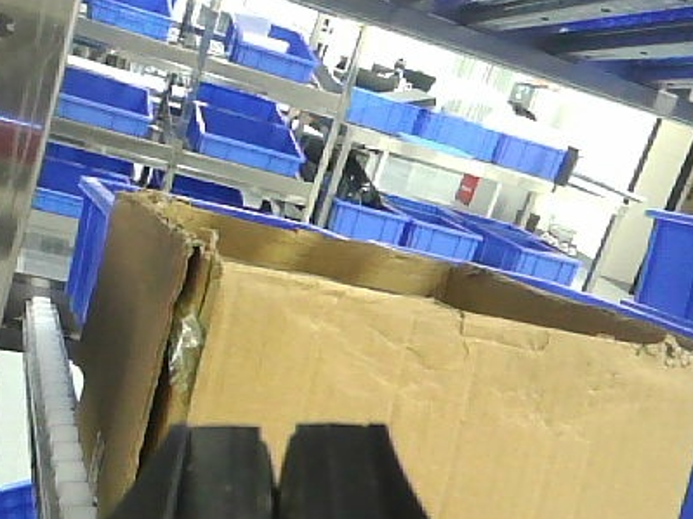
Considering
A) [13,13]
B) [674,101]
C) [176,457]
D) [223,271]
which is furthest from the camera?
[674,101]

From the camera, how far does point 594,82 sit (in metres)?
1.085

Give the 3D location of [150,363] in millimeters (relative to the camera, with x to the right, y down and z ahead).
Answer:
(-89, 47, 384)

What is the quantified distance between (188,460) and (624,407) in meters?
0.416

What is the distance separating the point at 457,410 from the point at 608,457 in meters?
0.096

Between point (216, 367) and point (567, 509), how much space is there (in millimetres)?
217

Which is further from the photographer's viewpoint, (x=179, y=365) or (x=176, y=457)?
(x=179, y=365)

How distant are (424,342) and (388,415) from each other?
0.040 meters

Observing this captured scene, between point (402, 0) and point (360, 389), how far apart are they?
2.242 ft

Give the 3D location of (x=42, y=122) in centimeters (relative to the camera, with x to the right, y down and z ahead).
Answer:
(-10.9, -4.9, 29.9)

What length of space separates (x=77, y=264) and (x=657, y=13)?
0.660 metres

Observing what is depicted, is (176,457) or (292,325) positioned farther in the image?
(292,325)

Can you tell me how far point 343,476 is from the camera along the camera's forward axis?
0.096 m

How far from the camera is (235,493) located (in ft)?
0.309

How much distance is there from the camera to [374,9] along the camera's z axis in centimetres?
98.5

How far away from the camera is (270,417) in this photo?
40.1 centimetres

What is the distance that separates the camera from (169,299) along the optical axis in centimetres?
38.1

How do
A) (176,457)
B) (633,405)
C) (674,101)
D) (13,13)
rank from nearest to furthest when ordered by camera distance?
(176,457) → (13,13) → (633,405) → (674,101)

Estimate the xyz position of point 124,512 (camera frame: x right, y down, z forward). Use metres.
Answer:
(-0.023, 0.026, 0.089)

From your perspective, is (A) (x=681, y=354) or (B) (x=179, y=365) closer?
(B) (x=179, y=365)

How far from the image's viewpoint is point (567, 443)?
468 millimetres

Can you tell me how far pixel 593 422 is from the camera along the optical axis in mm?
472

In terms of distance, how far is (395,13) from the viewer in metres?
0.995
